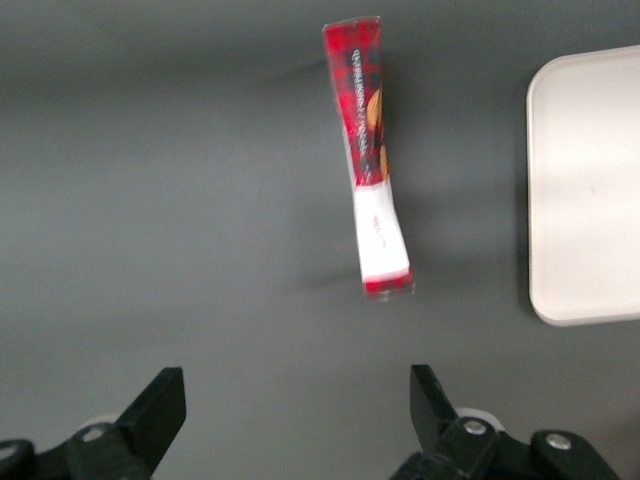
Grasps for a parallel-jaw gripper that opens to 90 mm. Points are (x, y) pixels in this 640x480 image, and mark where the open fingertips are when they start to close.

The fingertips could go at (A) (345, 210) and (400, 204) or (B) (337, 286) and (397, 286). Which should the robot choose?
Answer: A

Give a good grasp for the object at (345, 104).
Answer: [[336, 177], [399, 166]]

